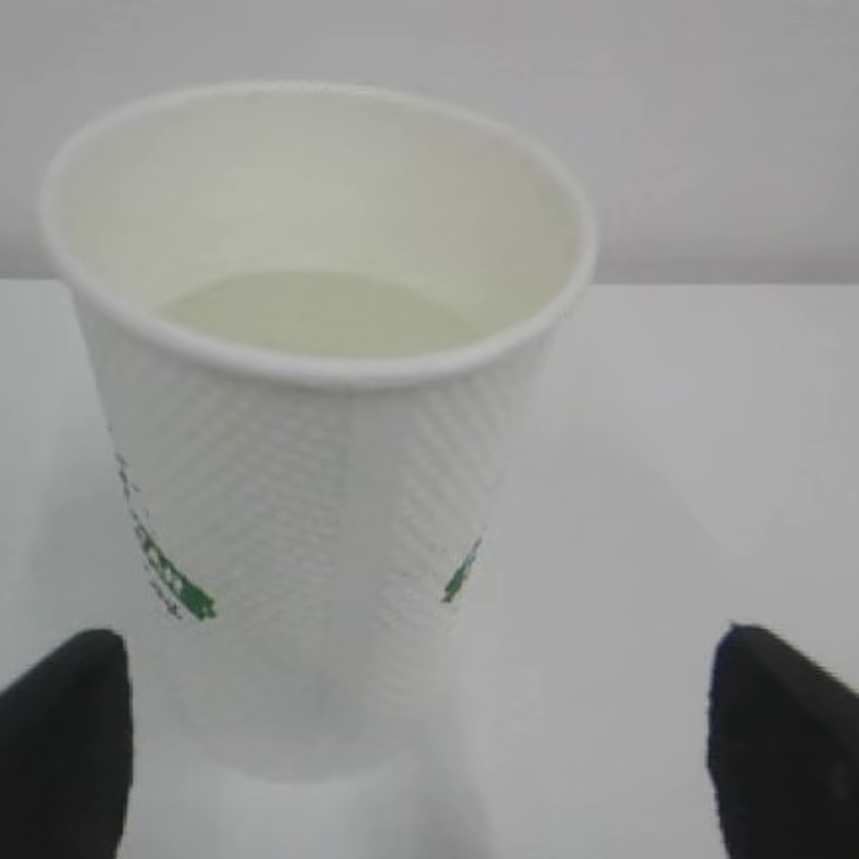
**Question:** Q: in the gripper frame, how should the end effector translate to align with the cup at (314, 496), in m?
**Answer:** left: 0.013 / up: 0.023

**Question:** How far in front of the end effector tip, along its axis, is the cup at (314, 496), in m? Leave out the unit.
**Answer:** 0.010

